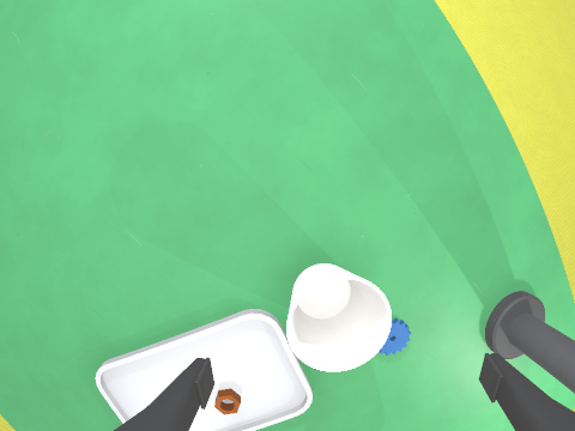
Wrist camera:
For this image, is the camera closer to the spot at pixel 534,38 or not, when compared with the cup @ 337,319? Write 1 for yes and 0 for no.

0

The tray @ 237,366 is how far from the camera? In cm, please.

37.3 cm

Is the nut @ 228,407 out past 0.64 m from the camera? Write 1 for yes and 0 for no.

0

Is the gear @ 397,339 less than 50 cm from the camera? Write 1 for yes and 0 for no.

1

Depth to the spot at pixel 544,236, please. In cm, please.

38.7 cm

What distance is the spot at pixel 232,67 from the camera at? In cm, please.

33.0 cm

